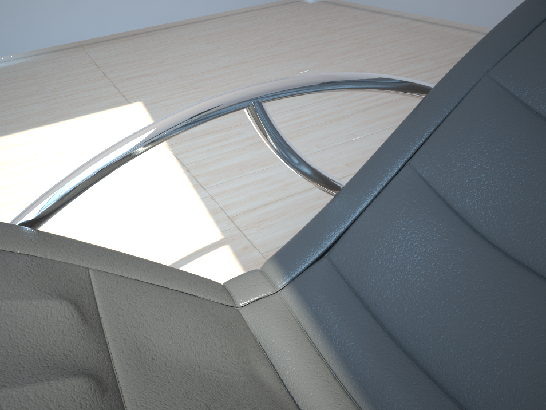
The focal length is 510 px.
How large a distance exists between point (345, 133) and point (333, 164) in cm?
29

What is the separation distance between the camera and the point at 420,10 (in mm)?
3825

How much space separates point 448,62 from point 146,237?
6.93ft

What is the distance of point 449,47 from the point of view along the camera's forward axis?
3169 mm

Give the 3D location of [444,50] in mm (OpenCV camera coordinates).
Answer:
(1063, -956, 3128)

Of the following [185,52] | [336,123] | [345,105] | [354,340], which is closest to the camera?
[354,340]

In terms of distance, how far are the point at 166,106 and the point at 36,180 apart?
876 millimetres

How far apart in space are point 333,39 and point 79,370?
3.48 m

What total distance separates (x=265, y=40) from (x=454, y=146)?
3288mm

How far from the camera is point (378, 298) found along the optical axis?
755 mm

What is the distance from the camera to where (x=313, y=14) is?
177 inches

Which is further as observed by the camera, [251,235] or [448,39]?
[448,39]

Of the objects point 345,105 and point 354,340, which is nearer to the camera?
point 354,340

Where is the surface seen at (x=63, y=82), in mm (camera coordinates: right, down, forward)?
(-1422, -833, 3457)

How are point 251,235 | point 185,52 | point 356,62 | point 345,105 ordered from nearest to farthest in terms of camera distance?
point 251,235
point 345,105
point 356,62
point 185,52

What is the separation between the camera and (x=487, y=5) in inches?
129

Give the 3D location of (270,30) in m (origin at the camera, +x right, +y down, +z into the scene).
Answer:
(-0.02, -1.43, 4.14)

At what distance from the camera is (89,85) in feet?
10.9

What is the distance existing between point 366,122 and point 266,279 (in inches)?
62.9

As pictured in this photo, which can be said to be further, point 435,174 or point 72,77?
point 72,77

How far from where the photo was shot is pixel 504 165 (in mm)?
747

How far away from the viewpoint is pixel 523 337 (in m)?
0.61

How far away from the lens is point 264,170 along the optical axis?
2.01 meters
